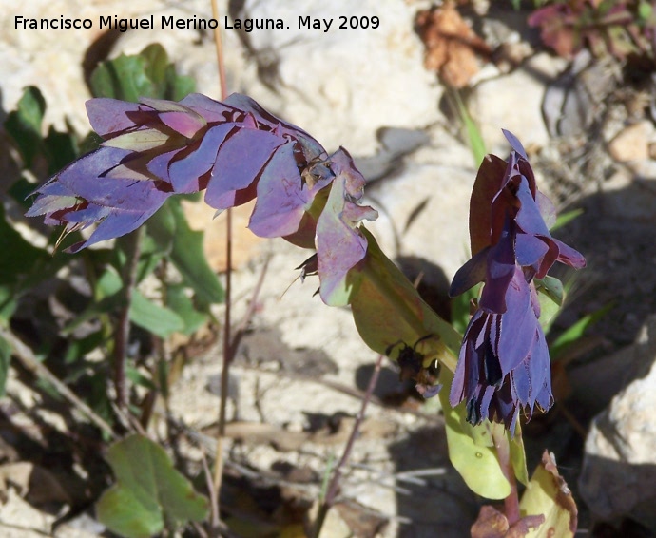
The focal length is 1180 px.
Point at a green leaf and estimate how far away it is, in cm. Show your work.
Location: (398, 310)
Endpoints: (358, 228), (452, 369)
Apparent size = √((452 - 358)² + (369 - 228)²) = 169 px
Physical size ≈ 3.9 cm
Distance from the camera = focal length × physical size / apparent size = 1180 × 3.9 / 169 = 27.2 cm
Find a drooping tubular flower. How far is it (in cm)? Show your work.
Location: (215, 168)
Endpoints: (55, 174), (375, 211)
Apparent size = √((375 - 55)² + (211 - 174)²) = 322 px
Physical size ≈ 6.5 cm
Distance from the camera = focal length × physical size / apparent size = 1180 × 6.5 / 322 = 23.8 cm
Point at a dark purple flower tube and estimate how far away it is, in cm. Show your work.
Location: (507, 294)
Endpoints: (501, 419), (512, 137)
Apparent size = √((512 - 501)² + (419 - 137)²) = 282 px
Physical size ≈ 5.8 cm
Distance from the camera = focal length × physical size / apparent size = 1180 × 5.8 / 282 = 24.3 cm
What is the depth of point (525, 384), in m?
0.244
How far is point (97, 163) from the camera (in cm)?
23.8
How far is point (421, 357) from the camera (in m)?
0.278
